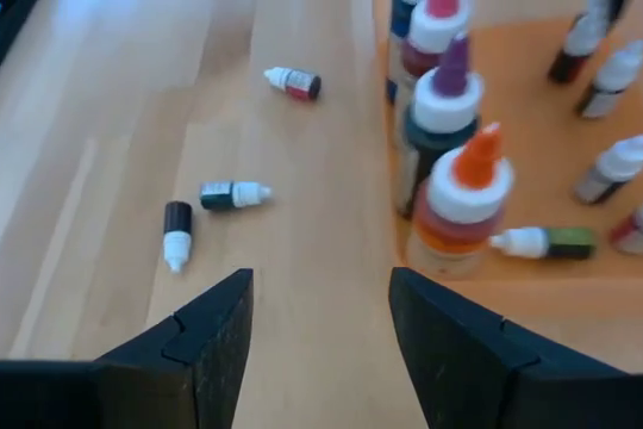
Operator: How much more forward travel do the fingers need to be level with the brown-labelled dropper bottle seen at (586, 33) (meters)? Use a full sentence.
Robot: The gripper's remaining advance to be level with the brown-labelled dropper bottle seen at (586, 33) is 0.173m.
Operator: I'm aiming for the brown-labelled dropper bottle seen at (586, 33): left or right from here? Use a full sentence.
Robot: To center on the brown-labelled dropper bottle seen at (586, 33), the arm must translate right.
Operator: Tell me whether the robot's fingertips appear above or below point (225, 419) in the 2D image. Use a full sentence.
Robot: The robot's fingertips appear above point (225, 419) in the 2D image.
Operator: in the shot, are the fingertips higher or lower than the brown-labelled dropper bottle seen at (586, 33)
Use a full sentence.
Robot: The fingertips are lower in the shot.
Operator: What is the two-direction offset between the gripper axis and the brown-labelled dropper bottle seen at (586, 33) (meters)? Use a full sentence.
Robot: Aligning the claw with the brown-labelled dropper bottle seen at (586, 33) in the gripper's own frame takes 0.187m right and 0.083m up.
